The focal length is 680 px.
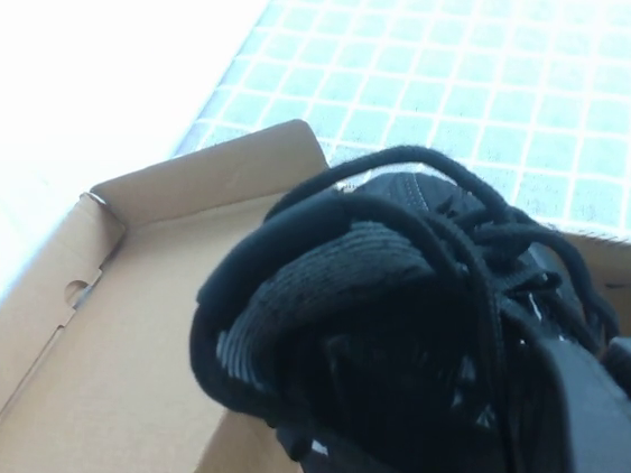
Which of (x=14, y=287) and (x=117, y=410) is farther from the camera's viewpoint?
(x=14, y=287)

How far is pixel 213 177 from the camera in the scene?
42.2 cm

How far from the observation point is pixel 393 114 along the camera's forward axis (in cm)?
59.8

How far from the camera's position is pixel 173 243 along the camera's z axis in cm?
44.7

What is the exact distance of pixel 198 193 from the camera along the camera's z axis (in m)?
0.439

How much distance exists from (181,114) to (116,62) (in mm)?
104

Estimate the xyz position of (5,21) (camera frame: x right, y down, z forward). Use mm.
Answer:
(-184, -127, 412)

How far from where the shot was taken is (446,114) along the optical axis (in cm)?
58.7

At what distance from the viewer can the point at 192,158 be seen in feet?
1.383

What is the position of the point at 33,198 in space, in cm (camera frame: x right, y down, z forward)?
(-18.8, -2.5, 46.2)

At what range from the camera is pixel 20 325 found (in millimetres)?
443

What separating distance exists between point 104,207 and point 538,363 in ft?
1.415

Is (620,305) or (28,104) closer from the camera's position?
(620,305)

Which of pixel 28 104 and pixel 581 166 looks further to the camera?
pixel 581 166

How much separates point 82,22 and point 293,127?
20.5cm

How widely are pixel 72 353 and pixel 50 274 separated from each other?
62 mm

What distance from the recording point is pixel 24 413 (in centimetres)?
41.4

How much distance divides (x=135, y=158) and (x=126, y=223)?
0.085 metres

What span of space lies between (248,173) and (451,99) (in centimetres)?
26.4

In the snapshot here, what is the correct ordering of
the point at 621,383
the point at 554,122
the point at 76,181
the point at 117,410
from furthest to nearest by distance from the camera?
1. the point at 554,122
2. the point at 76,181
3. the point at 117,410
4. the point at 621,383

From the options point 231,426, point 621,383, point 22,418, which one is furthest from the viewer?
point 22,418

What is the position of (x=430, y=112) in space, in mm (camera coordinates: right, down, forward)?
(100, -108, 591)

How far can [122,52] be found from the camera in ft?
1.718
